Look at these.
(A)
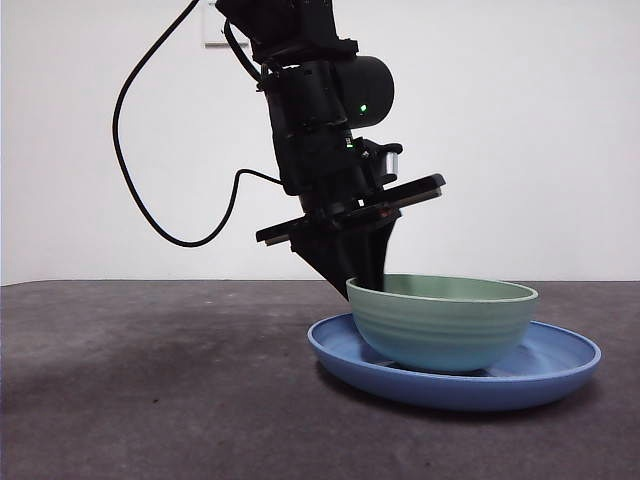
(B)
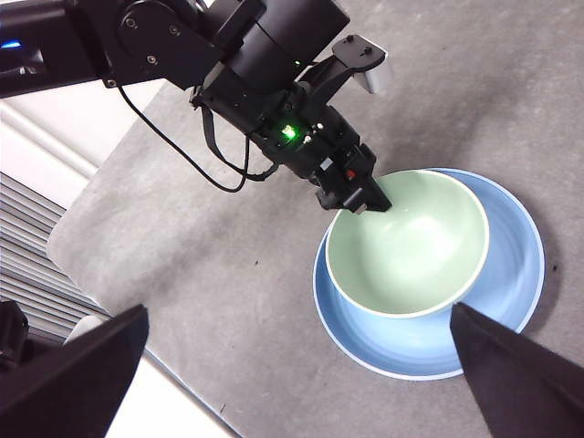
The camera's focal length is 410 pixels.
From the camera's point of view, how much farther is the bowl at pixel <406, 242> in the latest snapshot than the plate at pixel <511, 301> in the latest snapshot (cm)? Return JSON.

{"answer_cm": 7.2}

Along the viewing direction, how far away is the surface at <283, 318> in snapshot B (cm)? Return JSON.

{"answer_cm": 42.9}

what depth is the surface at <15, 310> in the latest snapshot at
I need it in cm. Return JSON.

{"answer_cm": 48.9}

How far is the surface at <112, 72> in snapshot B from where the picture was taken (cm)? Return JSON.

{"answer_cm": 27.3}

